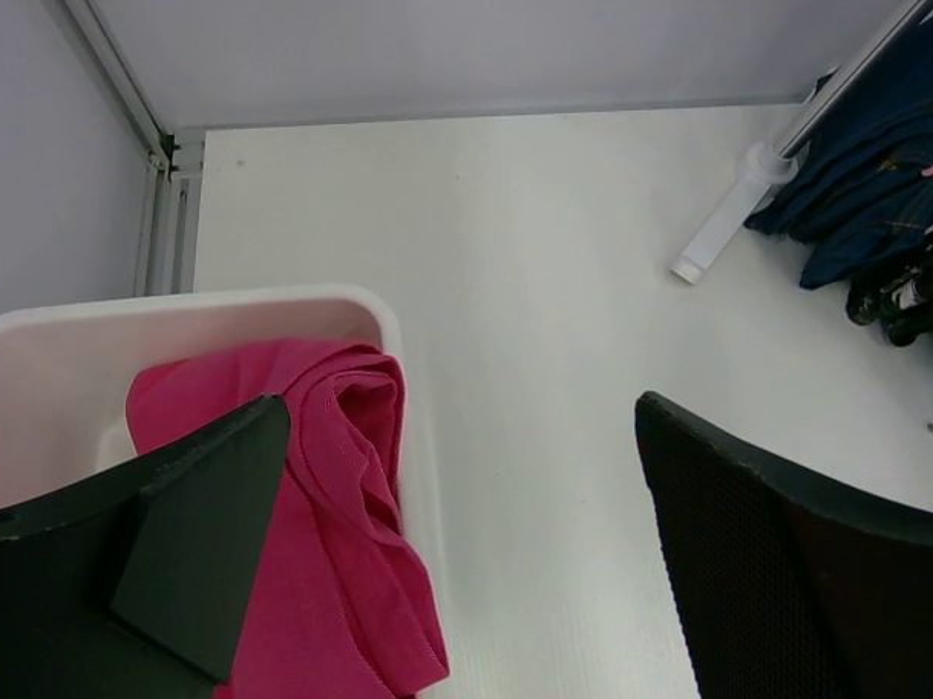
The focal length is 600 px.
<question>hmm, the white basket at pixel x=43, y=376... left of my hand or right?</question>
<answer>left</answer>
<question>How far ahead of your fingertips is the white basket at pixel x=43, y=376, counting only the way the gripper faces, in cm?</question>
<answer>about 15.8cm</answer>
